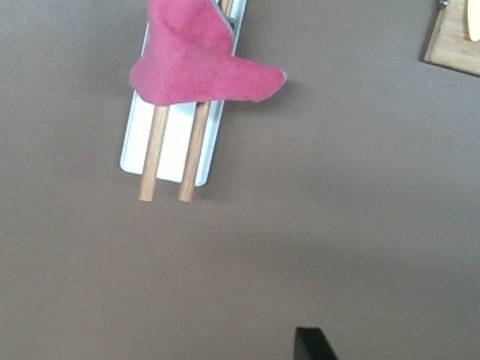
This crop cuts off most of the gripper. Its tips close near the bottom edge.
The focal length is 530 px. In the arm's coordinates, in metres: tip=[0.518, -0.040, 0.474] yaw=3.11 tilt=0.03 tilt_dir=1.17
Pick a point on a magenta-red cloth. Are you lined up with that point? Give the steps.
Magenta-red cloth: at (188, 64)
Going straight down, the gripper lands at: (168, 166)
Gap right in the picture: about 0.023 m
Gap up in the picture: about 0.109 m
Picture right, in the arm's axes = (cos(yaw), sin(yaw)) = (cos(3.11), sin(3.11)) = (-1.000, 0.032)
Picture up, in the arm's axes = (-sin(yaw), cos(yaw)) = (-0.032, -1.000)
Move = gap right * picture right + gap up * picture up = 0.023 * (-1.000, 0.032) + 0.109 * (-0.032, -1.000) = (-0.026, -0.108) m
New position = tip + move = (0.518, -0.040) + (-0.026, -0.108) = (0.492, -0.148) m
Distance to move = sqrt((-0.026)^2 + (-0.108)^2) = 0.111 m
Lined up (within 0.02 m)? 0.111 >= 0.02, so no
